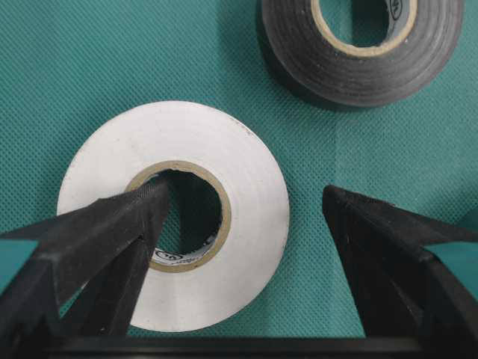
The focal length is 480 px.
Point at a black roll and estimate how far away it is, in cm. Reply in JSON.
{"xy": [321, 67], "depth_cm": 15.7}
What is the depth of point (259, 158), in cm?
15.5
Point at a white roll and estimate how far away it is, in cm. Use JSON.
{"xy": [191, 293], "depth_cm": 15.4}
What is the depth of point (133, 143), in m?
0.153
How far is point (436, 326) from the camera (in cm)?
8.9
